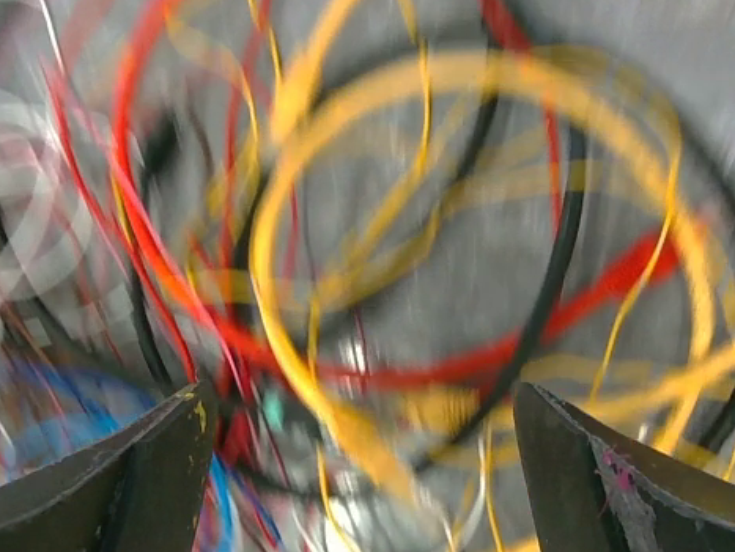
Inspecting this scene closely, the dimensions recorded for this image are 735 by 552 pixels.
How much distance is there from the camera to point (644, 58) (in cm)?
22.0

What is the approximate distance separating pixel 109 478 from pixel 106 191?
0.722ft

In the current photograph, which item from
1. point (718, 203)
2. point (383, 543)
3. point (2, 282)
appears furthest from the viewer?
point (2, 282)

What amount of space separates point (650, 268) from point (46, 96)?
0.928 feet

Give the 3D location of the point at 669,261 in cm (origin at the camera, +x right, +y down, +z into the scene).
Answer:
(10.1, -0.5, 20.4)

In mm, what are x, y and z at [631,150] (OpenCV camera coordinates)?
(90, -43, 211)

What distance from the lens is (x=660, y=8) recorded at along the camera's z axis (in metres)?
0.221

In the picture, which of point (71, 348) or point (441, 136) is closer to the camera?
point (441, 136)

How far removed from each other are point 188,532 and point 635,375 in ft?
0.503

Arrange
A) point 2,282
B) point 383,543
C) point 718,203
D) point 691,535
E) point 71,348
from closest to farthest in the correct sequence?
point 691,535
point 718,203
point 383,543
point 71,348
point 2,282

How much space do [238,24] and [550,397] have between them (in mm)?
220

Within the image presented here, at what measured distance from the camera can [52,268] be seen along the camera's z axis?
28.3cm

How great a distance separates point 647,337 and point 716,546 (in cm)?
15.7

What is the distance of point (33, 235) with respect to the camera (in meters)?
0.292

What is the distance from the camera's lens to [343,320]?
24.0 cm

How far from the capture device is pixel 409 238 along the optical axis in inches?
9.33

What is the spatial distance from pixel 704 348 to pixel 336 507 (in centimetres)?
14.3

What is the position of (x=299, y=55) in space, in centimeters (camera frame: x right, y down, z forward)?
(-2.8, -9.2, 26.3)

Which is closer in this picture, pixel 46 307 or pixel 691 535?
pixel 691 535

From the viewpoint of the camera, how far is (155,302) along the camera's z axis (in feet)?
0.861

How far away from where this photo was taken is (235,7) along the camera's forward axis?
27.6cm

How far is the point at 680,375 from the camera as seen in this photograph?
20.0 centimetres

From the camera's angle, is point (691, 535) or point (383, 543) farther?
point (383, 543)
